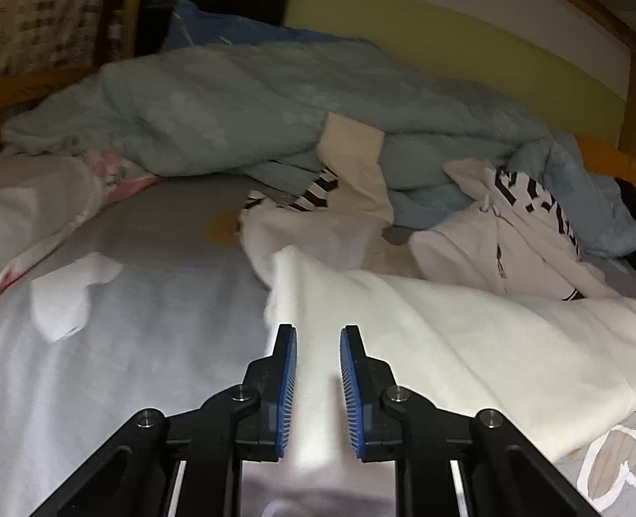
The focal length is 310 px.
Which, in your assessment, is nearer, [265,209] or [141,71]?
[265,209]

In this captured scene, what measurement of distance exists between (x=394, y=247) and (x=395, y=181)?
0.537 ft

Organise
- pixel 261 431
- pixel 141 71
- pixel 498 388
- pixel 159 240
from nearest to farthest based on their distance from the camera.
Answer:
pixel 261 431 → pixel 498 388 → pixel 159 240 → pixel 141 71

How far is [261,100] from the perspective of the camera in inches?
18.50

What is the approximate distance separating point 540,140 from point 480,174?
0.314 metres

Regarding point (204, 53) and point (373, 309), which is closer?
point (373, 309)

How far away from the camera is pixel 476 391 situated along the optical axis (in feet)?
0.525

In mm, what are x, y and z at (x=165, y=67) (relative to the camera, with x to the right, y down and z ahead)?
(-300, -376, 475)

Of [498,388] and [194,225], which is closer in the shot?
[498,388]

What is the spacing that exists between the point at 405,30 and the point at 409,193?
2.044 ft

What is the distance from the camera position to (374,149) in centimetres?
46.7

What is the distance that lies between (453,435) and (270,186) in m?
0.524

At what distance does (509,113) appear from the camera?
57.1 cm

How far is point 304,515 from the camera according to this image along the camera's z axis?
0.125 m

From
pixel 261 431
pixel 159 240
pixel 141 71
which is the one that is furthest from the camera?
pixel 141 71

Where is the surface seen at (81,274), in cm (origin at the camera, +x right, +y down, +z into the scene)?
(-25.8, 1.8, 26.8)

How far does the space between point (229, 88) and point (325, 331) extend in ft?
1.576

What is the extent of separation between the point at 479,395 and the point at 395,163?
0.440 meters

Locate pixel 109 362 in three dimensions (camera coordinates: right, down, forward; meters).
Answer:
(-0.160, 0.081, 0.190)

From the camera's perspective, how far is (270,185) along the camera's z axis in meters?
0.541

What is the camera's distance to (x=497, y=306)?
22.8cm

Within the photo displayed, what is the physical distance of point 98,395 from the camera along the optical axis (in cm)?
16.4

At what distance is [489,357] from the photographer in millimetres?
195
